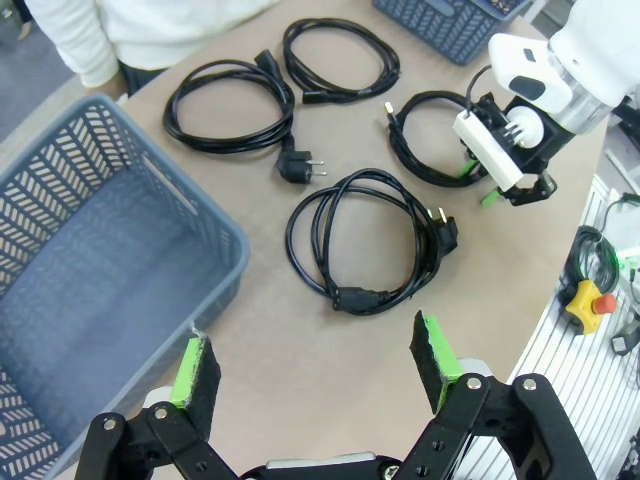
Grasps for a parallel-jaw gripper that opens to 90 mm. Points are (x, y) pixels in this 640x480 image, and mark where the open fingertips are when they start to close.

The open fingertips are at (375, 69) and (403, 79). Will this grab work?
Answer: Yes

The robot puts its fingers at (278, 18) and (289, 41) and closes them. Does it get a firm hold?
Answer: No

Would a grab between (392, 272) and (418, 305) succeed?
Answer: Yes

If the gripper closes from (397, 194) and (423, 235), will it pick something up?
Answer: No

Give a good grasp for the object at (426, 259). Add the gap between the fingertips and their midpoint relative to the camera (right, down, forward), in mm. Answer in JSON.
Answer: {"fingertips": [[392, 226], [427, 203]], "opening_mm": 57, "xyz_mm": [103, -36, 415]}

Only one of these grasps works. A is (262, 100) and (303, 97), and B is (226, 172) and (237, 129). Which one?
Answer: B

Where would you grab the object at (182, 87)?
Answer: [[262, 125], [300, 123]]

